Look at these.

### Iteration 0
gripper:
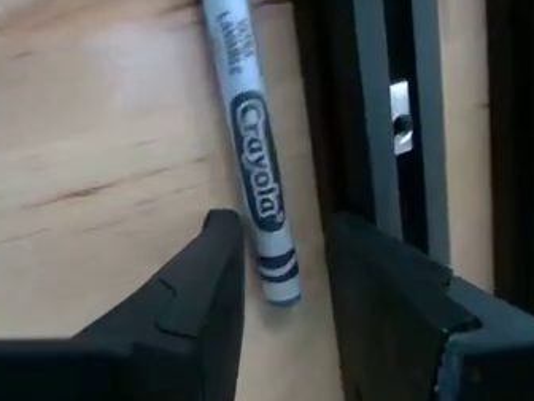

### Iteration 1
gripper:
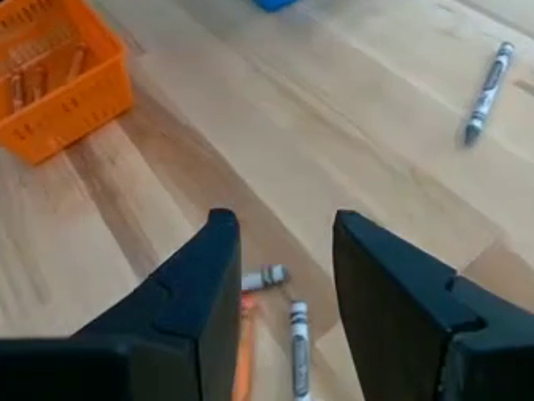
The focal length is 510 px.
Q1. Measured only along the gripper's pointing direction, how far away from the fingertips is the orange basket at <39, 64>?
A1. 35.8cm

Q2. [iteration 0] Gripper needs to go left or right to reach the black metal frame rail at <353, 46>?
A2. right

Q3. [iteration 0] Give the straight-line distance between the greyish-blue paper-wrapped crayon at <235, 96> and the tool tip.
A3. 3.2cm

